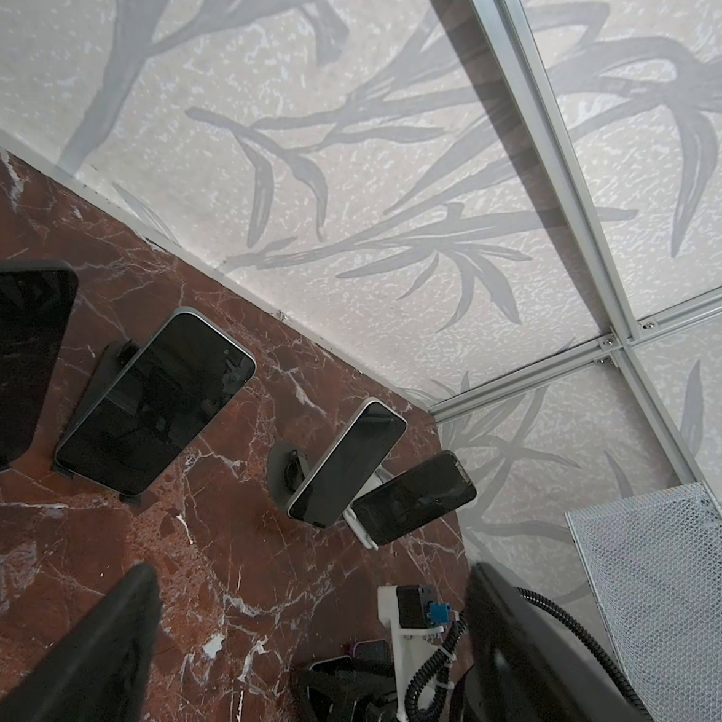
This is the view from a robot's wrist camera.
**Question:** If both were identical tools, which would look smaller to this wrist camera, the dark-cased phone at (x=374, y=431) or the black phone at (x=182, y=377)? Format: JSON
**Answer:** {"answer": "the dark-cased phone"}

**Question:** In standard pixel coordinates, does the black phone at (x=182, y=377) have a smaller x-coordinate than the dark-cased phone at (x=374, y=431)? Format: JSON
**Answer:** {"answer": "yes"}

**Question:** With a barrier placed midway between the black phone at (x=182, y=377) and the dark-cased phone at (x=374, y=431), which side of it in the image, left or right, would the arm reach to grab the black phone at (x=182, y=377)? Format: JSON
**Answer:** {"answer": "left"}

